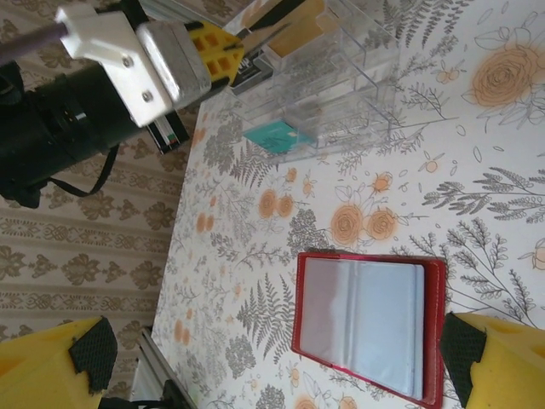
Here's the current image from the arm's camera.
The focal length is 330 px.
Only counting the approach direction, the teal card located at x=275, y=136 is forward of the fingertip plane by 33.3 centimetres.
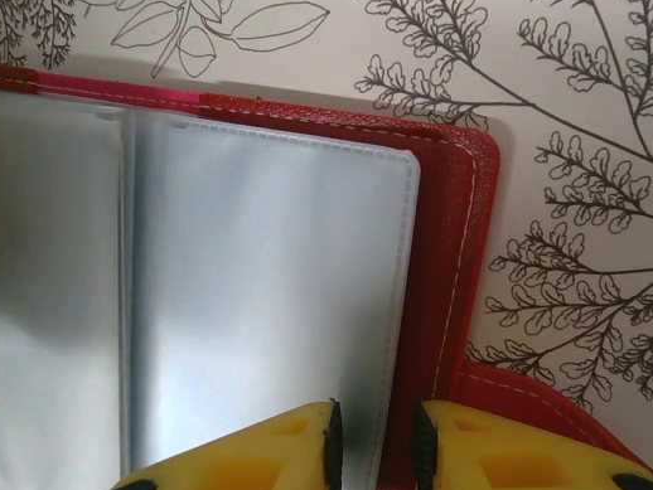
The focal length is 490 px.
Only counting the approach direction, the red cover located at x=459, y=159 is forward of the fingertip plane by 1.3 centimetres.
